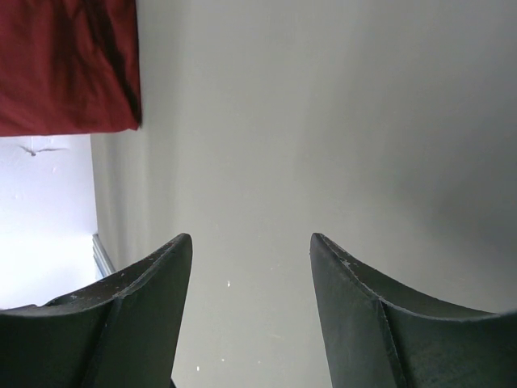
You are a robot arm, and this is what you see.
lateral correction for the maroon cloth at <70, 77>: left
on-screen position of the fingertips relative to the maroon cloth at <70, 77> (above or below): below
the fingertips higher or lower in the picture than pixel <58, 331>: higher
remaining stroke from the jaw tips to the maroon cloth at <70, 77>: 29.1 centimeters
